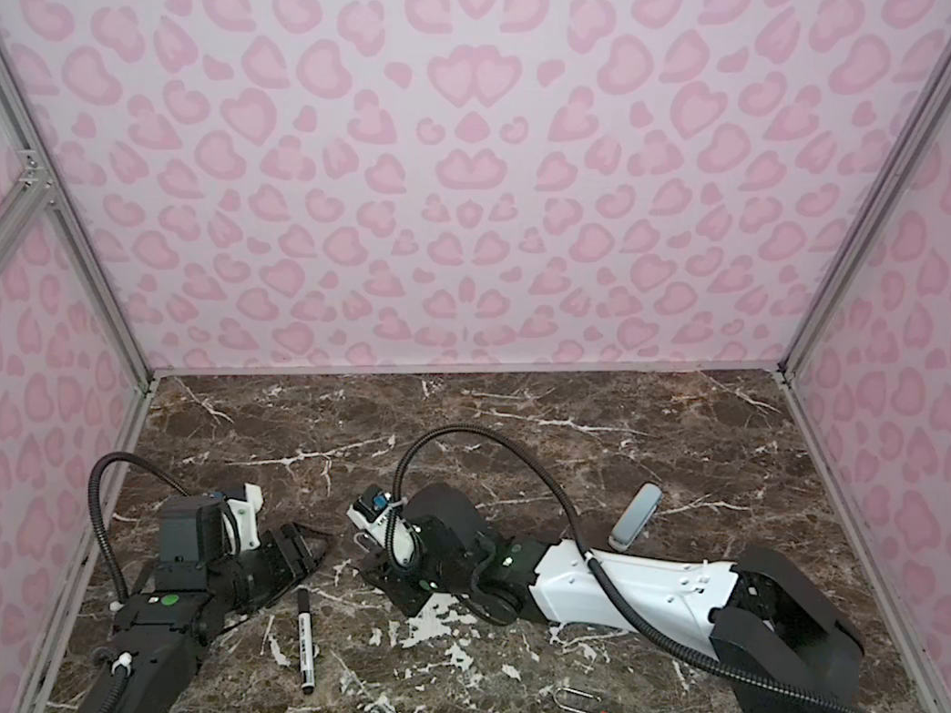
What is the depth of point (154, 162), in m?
0.967
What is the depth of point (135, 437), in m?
1.175
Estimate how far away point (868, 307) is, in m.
1.070
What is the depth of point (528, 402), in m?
1.181
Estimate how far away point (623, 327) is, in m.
1.208
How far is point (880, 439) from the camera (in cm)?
104.7
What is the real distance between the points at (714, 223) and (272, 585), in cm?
83.8
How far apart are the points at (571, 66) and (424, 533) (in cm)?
63.6
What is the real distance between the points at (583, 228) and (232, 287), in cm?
57.5
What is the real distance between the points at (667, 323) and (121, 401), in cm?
98.3
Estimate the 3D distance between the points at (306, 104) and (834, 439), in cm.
99.9
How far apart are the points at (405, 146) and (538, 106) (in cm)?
19.0
